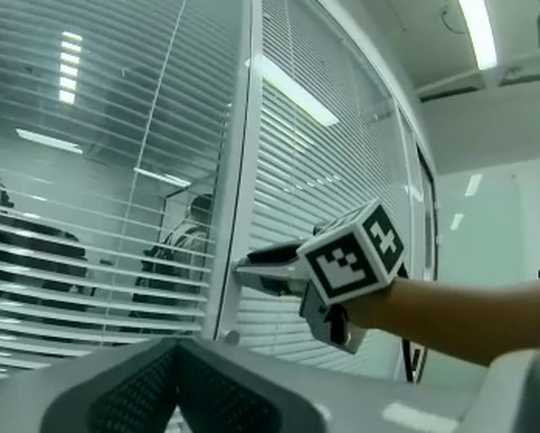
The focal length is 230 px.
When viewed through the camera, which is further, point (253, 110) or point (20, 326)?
point (253, 110)

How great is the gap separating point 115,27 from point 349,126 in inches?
29.84

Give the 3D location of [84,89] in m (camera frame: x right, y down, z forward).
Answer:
(-0.238, -0.187, 0.232)

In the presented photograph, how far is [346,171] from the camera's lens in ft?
2.443

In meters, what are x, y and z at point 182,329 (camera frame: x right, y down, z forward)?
(-0.120, 0.169, 0.306)

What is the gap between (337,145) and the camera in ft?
2.384

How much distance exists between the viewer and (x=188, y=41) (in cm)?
37.8

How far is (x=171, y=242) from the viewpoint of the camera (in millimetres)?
313

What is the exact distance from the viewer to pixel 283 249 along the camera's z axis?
34.9 cm

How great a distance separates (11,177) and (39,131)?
7.1cm

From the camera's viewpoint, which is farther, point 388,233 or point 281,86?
point 281,86

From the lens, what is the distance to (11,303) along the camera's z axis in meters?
0.144

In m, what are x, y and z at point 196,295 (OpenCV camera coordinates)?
(-0.107, 0.122, 0.334)

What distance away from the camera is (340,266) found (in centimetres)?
21.8

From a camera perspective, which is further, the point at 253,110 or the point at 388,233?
the point at 253,110

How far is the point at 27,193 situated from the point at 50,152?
0.196 ft

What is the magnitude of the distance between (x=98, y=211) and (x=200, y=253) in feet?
0.547

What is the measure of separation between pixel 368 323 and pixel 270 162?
1.120 ft

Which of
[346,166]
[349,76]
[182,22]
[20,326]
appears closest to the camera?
[20,326]

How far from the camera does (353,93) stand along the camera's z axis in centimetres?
93.9

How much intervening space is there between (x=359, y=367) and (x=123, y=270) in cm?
83.3

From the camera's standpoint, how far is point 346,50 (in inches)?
41.67

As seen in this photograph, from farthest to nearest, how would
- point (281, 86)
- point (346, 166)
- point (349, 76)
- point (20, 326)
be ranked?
point (349, 76), point (346, 166), point (281, 86), point (20, 326)
